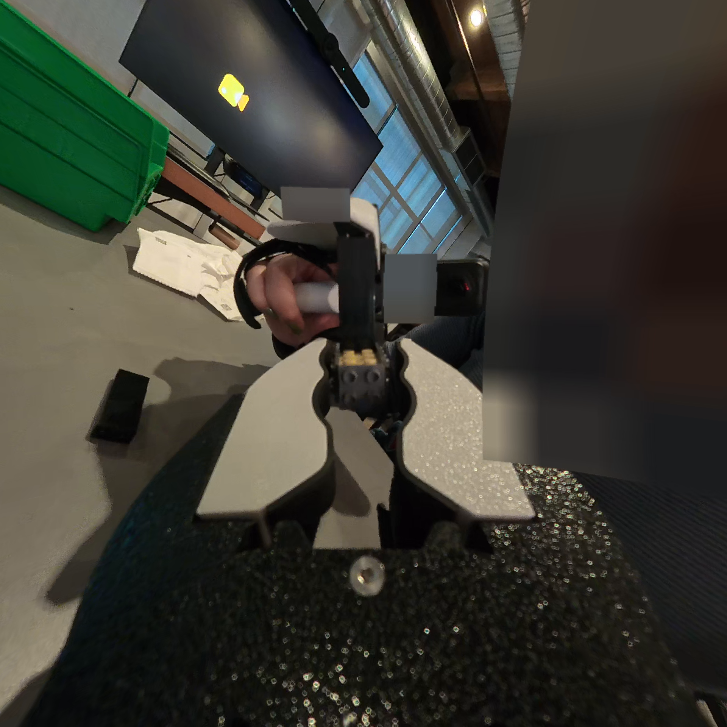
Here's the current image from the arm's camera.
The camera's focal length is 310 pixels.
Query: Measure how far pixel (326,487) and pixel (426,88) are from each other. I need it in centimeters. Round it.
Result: 437 centimetres.
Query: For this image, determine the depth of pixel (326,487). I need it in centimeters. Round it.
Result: 7 centimetres.
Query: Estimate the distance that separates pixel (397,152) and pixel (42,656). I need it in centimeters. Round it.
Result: 514 centimetres.
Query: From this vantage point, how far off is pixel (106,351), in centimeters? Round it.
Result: 19 centimetres.
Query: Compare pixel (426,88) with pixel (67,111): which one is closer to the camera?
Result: Pixel (67,111).
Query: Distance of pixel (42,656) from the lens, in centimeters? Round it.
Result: 8 centimetres.
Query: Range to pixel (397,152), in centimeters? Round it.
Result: 422 centimetres.
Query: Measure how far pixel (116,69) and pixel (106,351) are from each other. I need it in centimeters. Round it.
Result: 395 centimetres.
